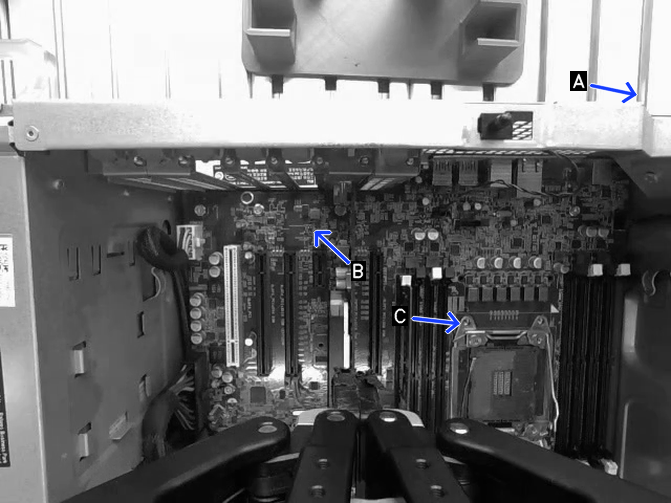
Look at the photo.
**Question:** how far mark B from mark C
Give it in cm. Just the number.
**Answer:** 12.4

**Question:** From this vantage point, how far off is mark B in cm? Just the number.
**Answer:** 29.8

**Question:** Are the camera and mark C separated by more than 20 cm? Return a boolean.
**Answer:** True

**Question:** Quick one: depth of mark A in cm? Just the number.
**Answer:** 31.3

